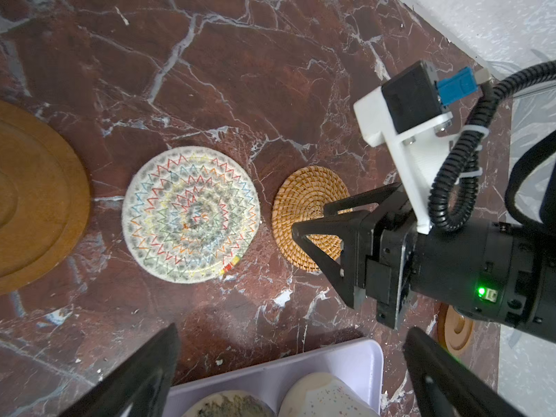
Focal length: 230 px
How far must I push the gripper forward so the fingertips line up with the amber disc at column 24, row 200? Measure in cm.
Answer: Approx. 7.0 cm.
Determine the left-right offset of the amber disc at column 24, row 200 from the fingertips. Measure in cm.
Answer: That's 16.1 cm to the left.
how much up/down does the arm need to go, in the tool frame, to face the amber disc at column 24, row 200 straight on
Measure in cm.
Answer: Moving 2.7 cm up aligns it.
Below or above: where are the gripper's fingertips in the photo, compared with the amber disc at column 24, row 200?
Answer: The gripper's fingertips appear below the amber disc at column 24, row 200 in the photo.
